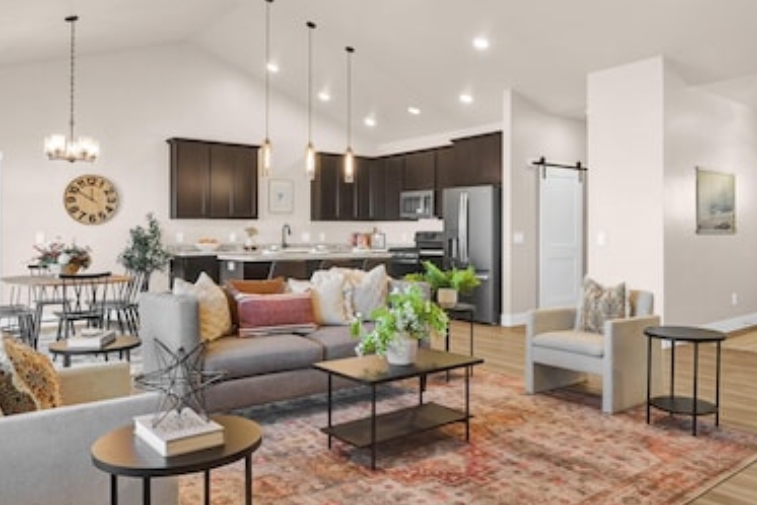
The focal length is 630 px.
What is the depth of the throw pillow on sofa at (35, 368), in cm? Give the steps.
Edges: (13, 337), (43, 409)
Physical size ≈ 29.4 cm
Size in the image = √((43 − 13)² + (409 − 337)²) = 78 px
Distance = focal length × physical size ÷ size in the image = 630 × 29.4 ÷ 78 = 237.5 cm
